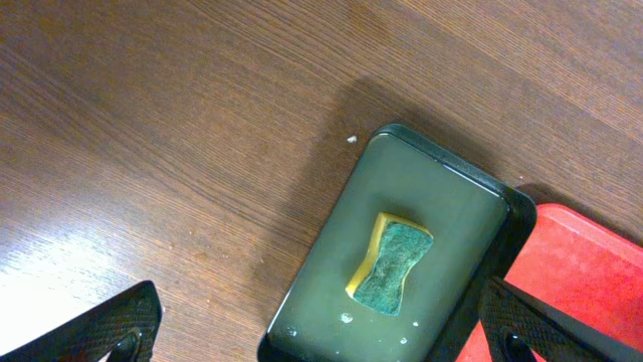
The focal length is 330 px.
Q: Can you tell which is nearer the fingertips, the sponge or the red tray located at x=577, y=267?
A: The sponge
